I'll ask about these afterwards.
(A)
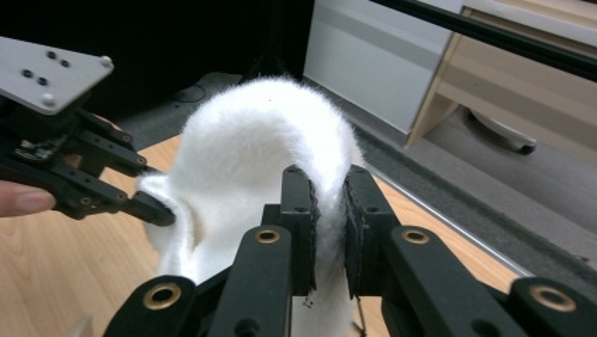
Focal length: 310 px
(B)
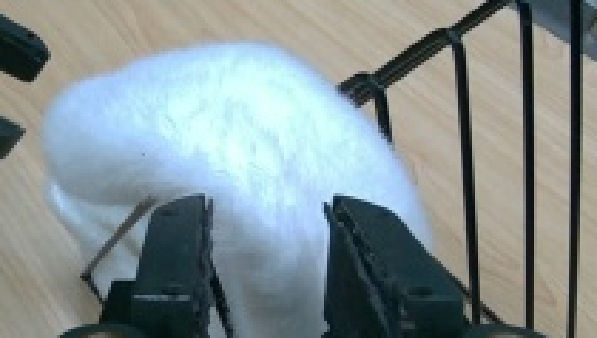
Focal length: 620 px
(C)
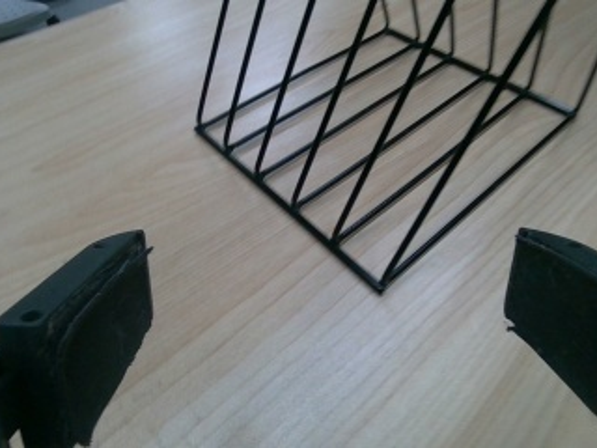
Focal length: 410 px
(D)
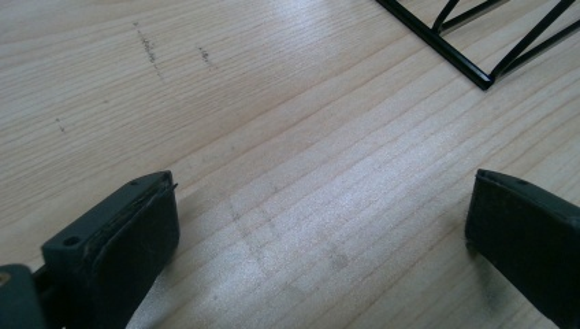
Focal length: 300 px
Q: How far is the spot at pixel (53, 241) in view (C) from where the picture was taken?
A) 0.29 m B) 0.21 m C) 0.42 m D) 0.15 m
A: B)
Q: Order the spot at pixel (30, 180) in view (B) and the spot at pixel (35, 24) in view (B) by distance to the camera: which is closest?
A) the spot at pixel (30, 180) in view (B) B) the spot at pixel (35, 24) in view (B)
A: A)
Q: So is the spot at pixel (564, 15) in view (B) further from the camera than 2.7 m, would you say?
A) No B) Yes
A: A)
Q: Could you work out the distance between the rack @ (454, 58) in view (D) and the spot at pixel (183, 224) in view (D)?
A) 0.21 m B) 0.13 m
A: B)
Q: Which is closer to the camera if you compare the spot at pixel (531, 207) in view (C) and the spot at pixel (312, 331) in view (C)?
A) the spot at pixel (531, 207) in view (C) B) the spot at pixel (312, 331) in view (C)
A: B)
